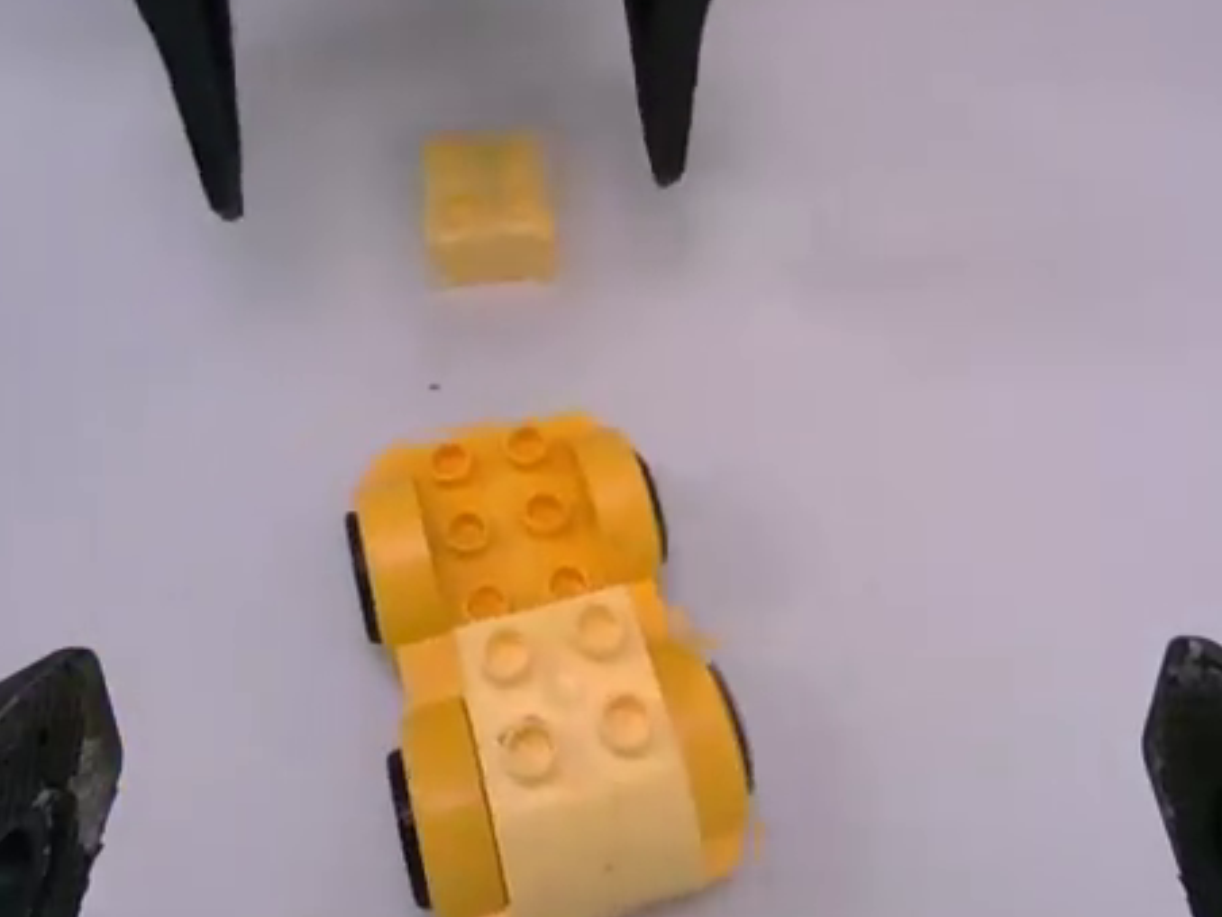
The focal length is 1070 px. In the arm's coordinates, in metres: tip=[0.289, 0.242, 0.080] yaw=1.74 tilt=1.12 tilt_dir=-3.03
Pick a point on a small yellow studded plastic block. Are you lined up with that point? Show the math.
Small yellow studded plastic block: pixel (490, 206)
Going straight down, the gripper lands at: (582, 886)
Offset right in the picture ≈ -0.026 m
Offset up in the picture ≈ 0.153 m
Picture right, in the arm's axes = (cos(yaw), sin(yaw)) = (cos(1.74), sin(1.74)) = (-0.168, 0.986)
Picture up, in the arm's axes = (-sin(yaw), cos(yaw)) = (-0.986, -0.168)
Move = offset right · picture right + offset up · picture up = -0.026 · (-0.168, 0.986) + 0.153 · (-0.986, -0.168) = (-0.146, -0.051) m
Goal = tip + move = (0.289, 0.242) + (-0.146, -0.051) = (0.143, 0.191) m
Length of the move = √((-0.146)² + (-0.051)²) = 0.155 m
Lined up (within 0.02 m)? 0.155 ≥ 0.02, so no
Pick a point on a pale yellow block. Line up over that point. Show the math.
Pale yellow block: pixel (585, 777)
Going straight down, the gripper lands at: (582, 886)
Offset right in the picture ≈ 0.001 m
Offset up in the picture ≈ 0.015 m
Picture right, in the arm's axes = (cos(yaw), sin(yaw)) = (cos(1.74), sin(1.74)) = (-0.168, 0.986)
Picture up, in the arm's axes = (-sin(yaw), cos(yaw)) = (-0.986, -0.168)
Move = offset right · picture right + offset up · picture up = 0.001 · (-0.168, 0.986) + 0.015 · (-0.986, -0.168) = (-0.015, -0.002) m
Goal = tip + move = (0.289, 0.242) + (-0.015, -0.002) = (0.274, 0.240) m
Length of the move = √((-0.015)² + (-0.002)²) = 0.015 m
Lined up to begin with (within 0.02 m)? 0.015 < 0.02, so yes
